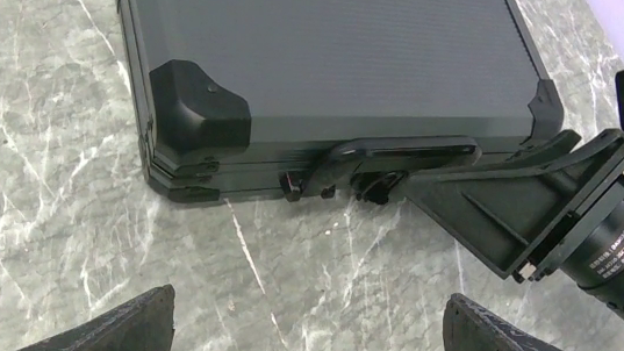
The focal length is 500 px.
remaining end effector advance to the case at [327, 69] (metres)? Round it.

0.21

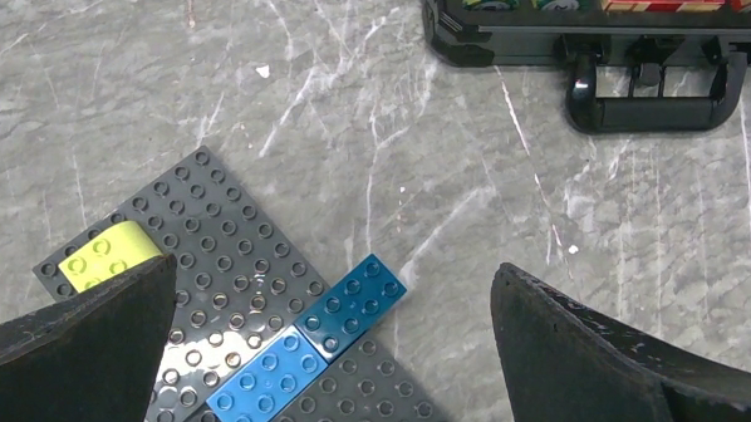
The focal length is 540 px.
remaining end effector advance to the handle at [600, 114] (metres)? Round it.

0.22

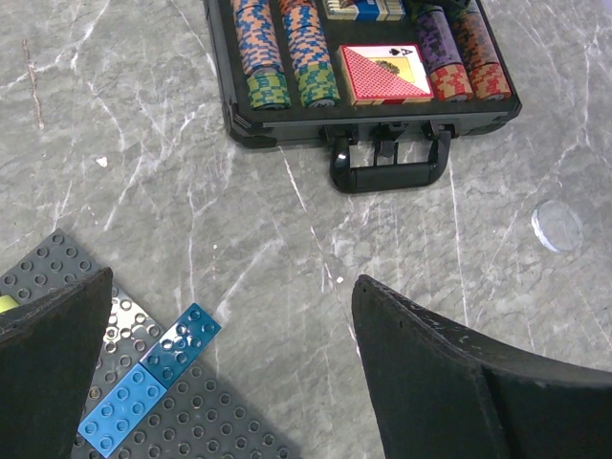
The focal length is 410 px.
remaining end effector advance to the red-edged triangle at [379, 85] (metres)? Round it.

0.30

